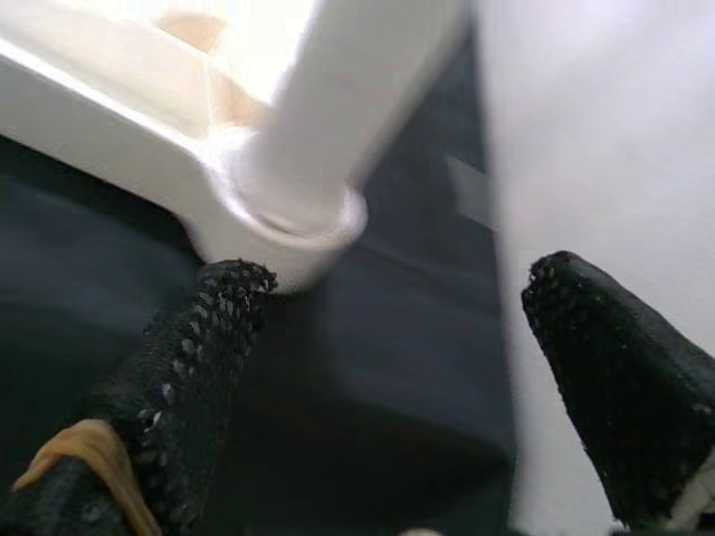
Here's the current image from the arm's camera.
Any idea how far point (695, 417) is from point (193, 380), in centimeters? Answer in JSON.
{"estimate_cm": 6.7}
Which of these is closer to the viewer: point (245, 336) or point (32, 471)? Answer in JSON.
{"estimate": "point (32, 471)"}
camera to point (695, 417) distance pls
[centimeters] Answer in JSON.
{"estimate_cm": 5.8}
How far do you reckon point (32, 471) is from point (654, 443), in centimeters? Answer in JSON.
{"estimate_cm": 8.1}
distance from camera to point (654, 443), in centimeters? Answer in JSON.
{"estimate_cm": 6.2}
depth of point (568, 266)
[centimeters] Answer in JSON.
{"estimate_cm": 8.7}
Give me the depth of point (193, 380). [centimeters] Answer in JSON.
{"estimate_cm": 6.6}
Work out how far point (245, 336) is from point (198, 409). [centimeters] Answer in JSON.
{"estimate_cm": 2.4}
